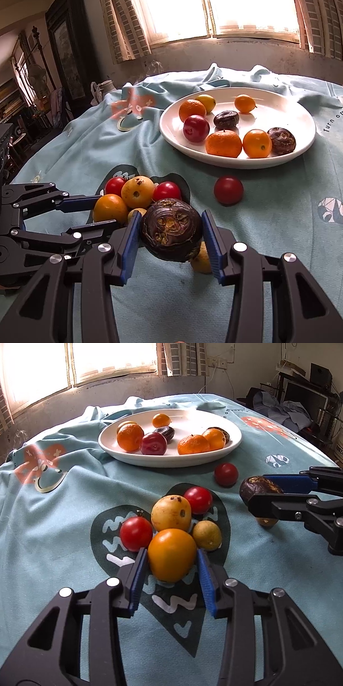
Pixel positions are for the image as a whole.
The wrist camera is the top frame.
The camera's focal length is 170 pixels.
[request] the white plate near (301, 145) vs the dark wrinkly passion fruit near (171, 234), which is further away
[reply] the white plate
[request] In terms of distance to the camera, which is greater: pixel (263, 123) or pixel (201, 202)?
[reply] pixel (263, 123)
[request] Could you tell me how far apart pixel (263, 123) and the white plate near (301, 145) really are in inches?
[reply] 4.0 in
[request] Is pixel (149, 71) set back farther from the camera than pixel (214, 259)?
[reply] yes
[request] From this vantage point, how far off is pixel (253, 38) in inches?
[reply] 27.0 in
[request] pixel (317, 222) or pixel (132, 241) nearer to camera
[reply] pixel (132, 241)
